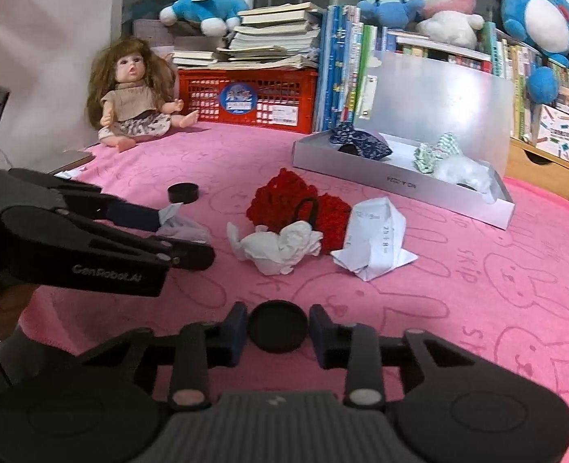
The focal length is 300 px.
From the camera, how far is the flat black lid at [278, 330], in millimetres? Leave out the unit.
143
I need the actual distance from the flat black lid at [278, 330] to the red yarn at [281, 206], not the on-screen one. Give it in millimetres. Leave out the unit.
111
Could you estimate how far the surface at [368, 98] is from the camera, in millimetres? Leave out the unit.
559
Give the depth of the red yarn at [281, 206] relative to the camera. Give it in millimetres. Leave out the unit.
231
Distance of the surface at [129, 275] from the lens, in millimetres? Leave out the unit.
126
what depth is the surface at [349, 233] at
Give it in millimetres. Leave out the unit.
208
